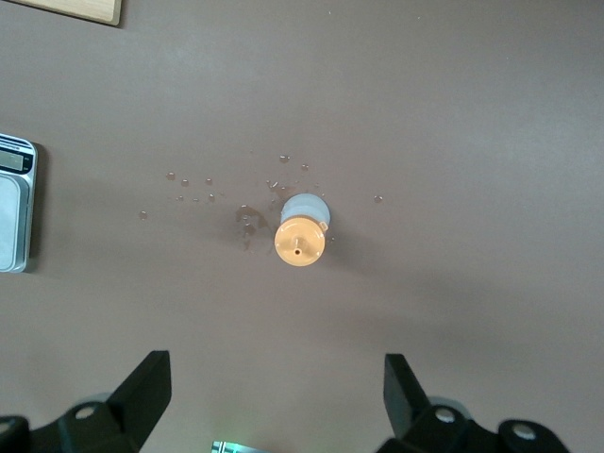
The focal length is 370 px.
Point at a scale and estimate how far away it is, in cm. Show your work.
Location: (17, 153)
Edge pixels: (18, 138), (18, 272)
Apparent size = 272 − 138 = 134 px
Physical size ≈ 19.7 cm
Depth = focal length × physical size / apparent size = 370 × 19.7 / 134 = 54.4 cm
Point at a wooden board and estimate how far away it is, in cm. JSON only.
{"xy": [108, 14], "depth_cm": 47.9}
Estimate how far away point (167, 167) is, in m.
0.53
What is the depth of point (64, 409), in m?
0.62
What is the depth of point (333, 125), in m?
0.51
